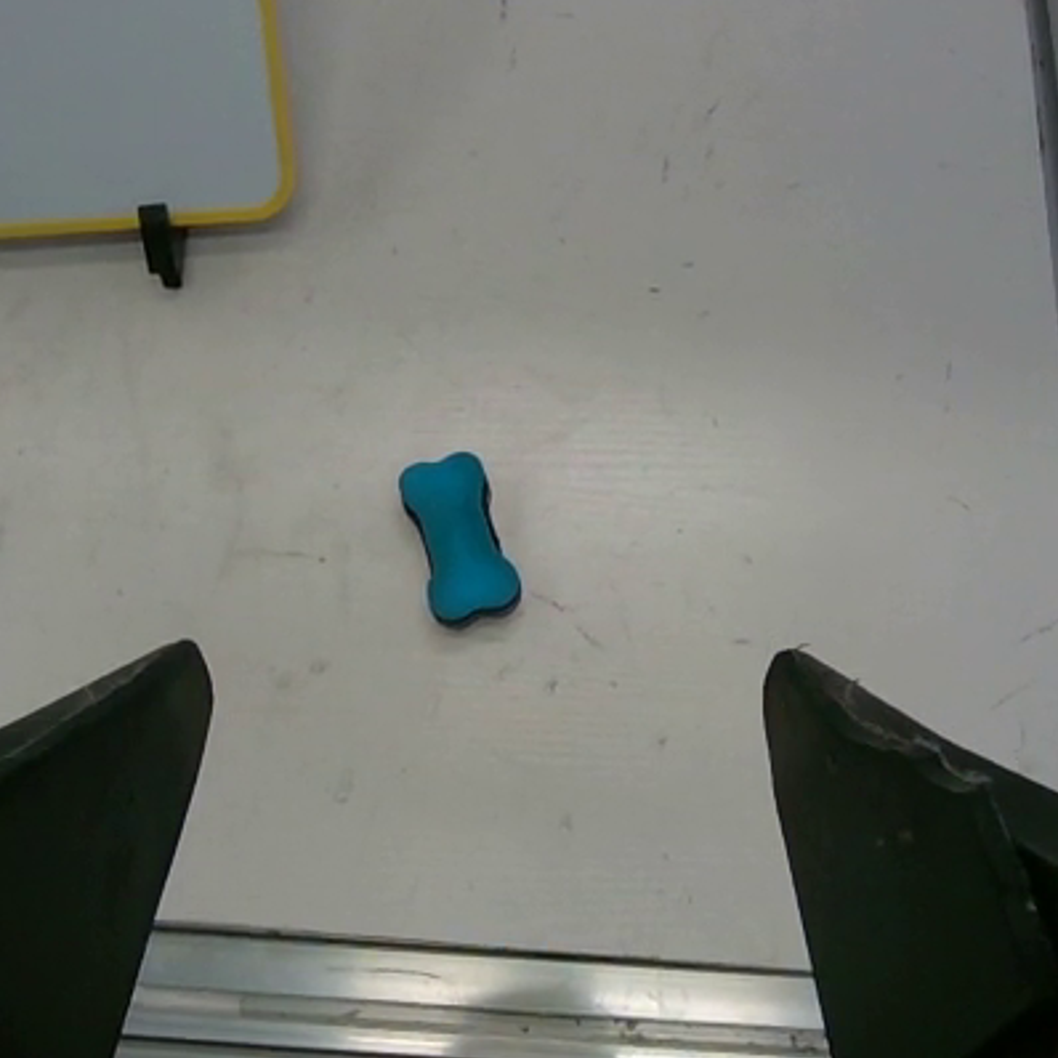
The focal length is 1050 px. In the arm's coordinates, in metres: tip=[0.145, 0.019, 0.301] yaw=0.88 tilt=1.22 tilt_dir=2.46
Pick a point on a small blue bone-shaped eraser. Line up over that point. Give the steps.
Small blue bone-shaped eraser: at (447, 495)
Spot straight below the gripper: (535, 827)
Offset right in the image: about -0.037 m
Offset up in the image: about 0.136 m
Image right, in the arm's axes = (cos(yaw), sin(yaw)) = (cos(0.88), sin(0.88)) = (0.637, 0.771)
Image up, in the arm's axes = (-sin(yaw), cos(yaw)) = (-0.771, 0.637)
Move = offset right * image right + offset up * image up = -0.037 * (0.637, 0.771) + 0.136 * (-0.771, 0.637) = (-0.128, 0.058) m
Goal = tip + move = (0.145, 0.019) + (-0.128, 0.058) = (0.017, 0.077) m
Length of the move = sqrt((-0.128)^2 + 0.058^2) = 0.141 m
Lined up before the move (within 0.02 m)? 0.141 >= 0.02, so no
